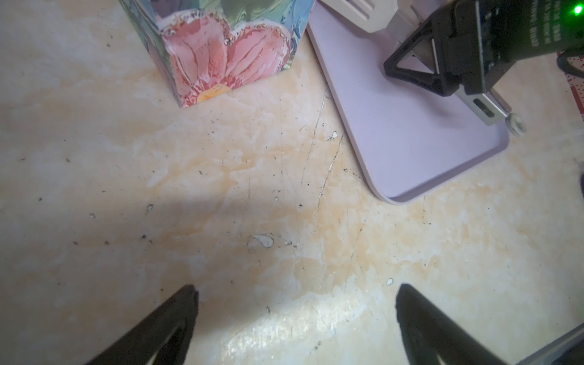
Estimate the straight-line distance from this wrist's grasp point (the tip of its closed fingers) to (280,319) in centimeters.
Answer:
7.8

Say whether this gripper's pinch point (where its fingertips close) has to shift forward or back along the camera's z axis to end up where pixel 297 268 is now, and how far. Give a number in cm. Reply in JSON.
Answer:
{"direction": "forward", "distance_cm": 7.3}

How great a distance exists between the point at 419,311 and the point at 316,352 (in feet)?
0.386

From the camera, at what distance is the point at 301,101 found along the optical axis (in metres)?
0.203

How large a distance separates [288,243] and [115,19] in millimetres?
216

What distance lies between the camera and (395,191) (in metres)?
0.216

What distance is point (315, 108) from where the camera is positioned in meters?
0.207

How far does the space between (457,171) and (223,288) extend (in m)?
0.281

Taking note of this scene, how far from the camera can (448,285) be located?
21.6 cm

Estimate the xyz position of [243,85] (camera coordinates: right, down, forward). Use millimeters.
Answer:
(-48, -80, 185)

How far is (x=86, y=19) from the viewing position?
0.154 meters

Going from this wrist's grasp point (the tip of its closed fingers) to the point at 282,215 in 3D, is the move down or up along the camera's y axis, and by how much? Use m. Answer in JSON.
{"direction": "up", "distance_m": 0.023}

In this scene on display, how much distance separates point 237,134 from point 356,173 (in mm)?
119

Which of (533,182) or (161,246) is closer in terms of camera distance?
(161,246)

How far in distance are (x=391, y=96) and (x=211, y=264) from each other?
0.815 ft

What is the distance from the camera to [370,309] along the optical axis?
0.181 meters

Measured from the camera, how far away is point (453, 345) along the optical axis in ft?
0.202

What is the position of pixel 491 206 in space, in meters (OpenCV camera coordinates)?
(0.254, 0.032, 0.268)

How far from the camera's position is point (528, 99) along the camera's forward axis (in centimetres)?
36.9

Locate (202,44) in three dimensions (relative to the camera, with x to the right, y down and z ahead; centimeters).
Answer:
(-5.6, -7.5, 12.1)

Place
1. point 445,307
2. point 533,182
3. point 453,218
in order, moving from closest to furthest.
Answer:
point 445,307
point 453,218
point 533,182

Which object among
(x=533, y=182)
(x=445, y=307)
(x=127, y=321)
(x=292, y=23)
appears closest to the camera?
(x=127, y=321)

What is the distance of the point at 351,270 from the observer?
183 mm

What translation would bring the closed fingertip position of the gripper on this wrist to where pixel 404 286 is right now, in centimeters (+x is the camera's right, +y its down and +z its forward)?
(5.0, -0.5, 0.0)

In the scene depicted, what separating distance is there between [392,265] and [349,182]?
0.085m

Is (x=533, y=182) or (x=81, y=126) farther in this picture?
(x=533, y=182)

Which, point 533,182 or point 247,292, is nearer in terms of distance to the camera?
point 247,292
